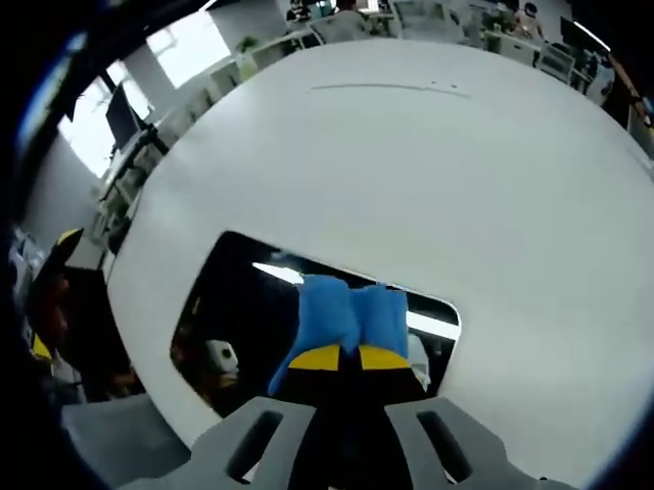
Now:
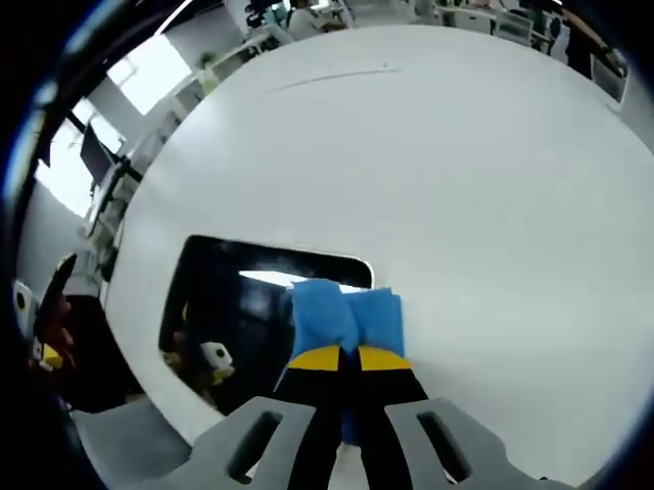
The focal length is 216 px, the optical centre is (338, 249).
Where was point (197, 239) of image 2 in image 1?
[229, 235]
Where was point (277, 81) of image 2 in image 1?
[325, 79]
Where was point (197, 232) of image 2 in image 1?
[230, 227]
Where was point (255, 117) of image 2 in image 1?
[303, 112]
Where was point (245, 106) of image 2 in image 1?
[290, 98]
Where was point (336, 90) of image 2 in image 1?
[394, 101]
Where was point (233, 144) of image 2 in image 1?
[276, 135]
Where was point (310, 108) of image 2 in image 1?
[366, 114]
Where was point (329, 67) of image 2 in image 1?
[383, 76]
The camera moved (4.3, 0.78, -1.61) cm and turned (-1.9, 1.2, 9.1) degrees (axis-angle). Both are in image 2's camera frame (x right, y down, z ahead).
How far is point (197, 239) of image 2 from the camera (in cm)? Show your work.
Match in image 1: (229, 235)
Lens distortion: too large to triangulate
Depth by eye ≈ 20.9 cm
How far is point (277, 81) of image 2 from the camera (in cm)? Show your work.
Match in image 1: (325, 79)
Lens distortion: too large to triangulate
Depth by eye ≈ 36.5 cm
